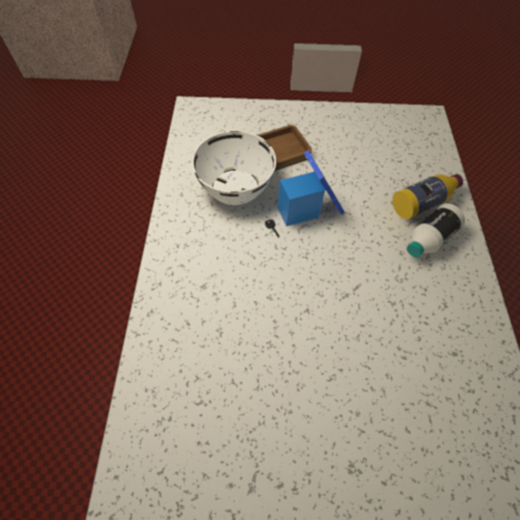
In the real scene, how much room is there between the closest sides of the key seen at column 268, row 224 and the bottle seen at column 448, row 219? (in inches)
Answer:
10 inches
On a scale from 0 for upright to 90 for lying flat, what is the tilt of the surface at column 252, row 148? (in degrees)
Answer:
19°
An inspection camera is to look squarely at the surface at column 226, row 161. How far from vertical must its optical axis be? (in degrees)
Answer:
60°
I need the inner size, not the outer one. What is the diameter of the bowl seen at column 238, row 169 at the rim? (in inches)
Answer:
6 inches
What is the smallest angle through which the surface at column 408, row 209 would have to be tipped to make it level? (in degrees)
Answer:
89°
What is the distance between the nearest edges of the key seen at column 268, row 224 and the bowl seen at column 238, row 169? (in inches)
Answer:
2 inches
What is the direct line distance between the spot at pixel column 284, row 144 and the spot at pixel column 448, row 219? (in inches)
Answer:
16 inches
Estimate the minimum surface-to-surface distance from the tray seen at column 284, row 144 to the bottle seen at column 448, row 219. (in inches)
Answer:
11 inches
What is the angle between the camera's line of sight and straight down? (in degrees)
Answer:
31°
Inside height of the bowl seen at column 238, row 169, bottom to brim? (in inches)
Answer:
3 inches
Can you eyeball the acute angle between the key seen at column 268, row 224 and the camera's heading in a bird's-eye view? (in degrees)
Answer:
29°
